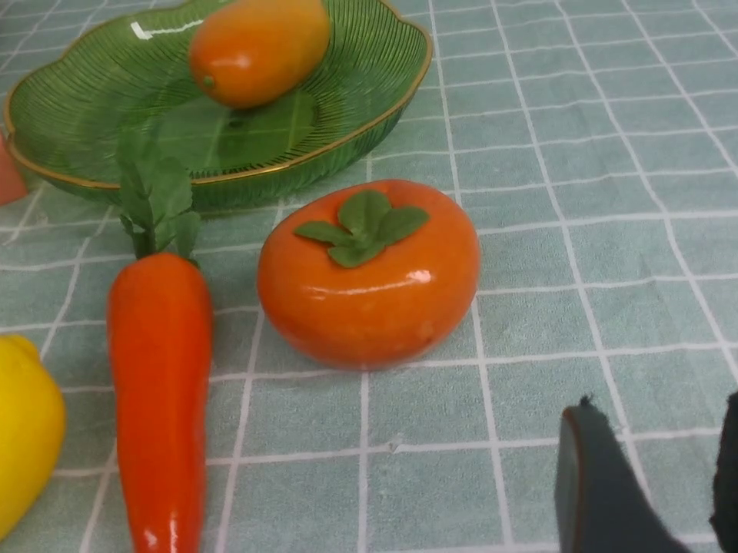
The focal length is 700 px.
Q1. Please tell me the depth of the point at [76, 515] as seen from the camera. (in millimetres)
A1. It's roughly 249 mm from the lens.

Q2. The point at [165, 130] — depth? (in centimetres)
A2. 44.8 cm, roughly.

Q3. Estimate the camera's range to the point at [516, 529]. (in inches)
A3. Roughly 8.8 in.

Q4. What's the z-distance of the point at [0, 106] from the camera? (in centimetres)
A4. The point at [0, 106] sits about 50.4 cm away.

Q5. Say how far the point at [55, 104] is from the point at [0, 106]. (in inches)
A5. Approximately 3.7 in.

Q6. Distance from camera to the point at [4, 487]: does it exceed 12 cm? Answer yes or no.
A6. Yes

